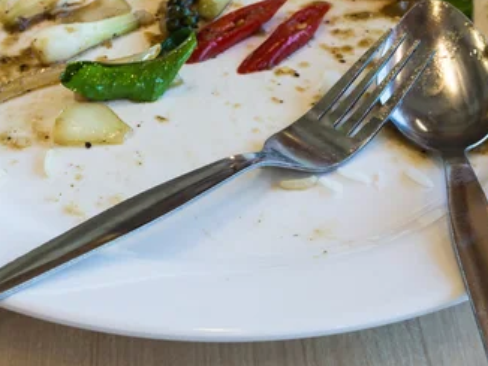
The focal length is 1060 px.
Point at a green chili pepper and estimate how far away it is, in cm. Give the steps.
Position in the image: (132, 73)
Edges: (69, 88), (190, 56)
Span in pixels = √((190 − 69)² + (88 − 56)²) = 125 px
Real span ≈ 4.3 cm
Distance from the camera = focal length × real span / span in pixels = 1060 × 4.3 / 125 = 36.5 cm
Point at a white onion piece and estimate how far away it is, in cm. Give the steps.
Position in the image: (80, 36)
Edges: (35, 50), (138, 20)
Span in pixels = √((138 − 35)² + (50 − 20)²) = 107 px
Real span ≈ 3.9 cm
Distance from the camera = focal length × real span / span in pixels = 1060 × 3.9 / 107 = 38.6 cm
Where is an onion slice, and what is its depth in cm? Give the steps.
Position in the image: (87, 126)
Edges: (54, 126), (127, 126)
Span in pixels = 127 − 54 = 73 px
Real span ≈ 2.4 cm
Distance from the camera = focal length × real span / span in pixels = 1060 × 2.4 / 73 = 34.8 cm
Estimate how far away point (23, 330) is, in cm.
29.0
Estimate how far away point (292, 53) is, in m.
0.387
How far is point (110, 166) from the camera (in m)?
0.335
